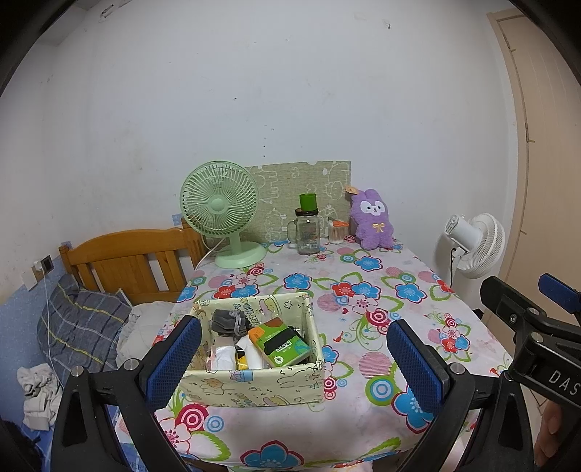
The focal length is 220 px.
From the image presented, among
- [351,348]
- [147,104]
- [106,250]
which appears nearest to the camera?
[351,348]

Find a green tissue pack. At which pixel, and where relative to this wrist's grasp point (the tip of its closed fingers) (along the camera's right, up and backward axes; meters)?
[281,345], offset (-0.014, -0.083, -0.141)

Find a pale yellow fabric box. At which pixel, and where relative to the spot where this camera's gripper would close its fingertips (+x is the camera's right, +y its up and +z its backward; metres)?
(254, 385), offset (-0.046, -0.124, -0.103)

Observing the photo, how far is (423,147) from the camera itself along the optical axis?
70.4cm

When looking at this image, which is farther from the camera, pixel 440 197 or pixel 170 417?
pixel 440 197

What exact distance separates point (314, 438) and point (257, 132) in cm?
80.9

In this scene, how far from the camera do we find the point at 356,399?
0.871ft

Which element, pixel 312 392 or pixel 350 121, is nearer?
pixel 312 392

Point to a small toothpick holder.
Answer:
[337, 232]

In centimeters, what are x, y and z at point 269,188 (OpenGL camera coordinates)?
(-8.3, 23.0, -76.2)

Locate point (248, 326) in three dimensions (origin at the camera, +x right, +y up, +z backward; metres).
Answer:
(-0.070, -0.116, -0.339)

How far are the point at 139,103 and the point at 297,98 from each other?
60.9 centimetres

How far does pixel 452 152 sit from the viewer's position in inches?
27.81

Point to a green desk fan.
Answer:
[222, 214]

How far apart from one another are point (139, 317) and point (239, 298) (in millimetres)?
497

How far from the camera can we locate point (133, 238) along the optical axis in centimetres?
75.4

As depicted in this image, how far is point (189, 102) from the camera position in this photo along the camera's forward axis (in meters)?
0.594

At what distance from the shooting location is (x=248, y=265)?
0.677 meters

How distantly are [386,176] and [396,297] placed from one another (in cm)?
50.1

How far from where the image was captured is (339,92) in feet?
2.025

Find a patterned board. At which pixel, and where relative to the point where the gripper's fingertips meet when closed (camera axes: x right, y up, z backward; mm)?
(275,194), offset (-60, 246, -641)

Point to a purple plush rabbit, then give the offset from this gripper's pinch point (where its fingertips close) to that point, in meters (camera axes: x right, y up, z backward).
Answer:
(372, 220), offset (0.264, 0.146, -0.570)

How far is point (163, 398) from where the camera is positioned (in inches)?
2.46
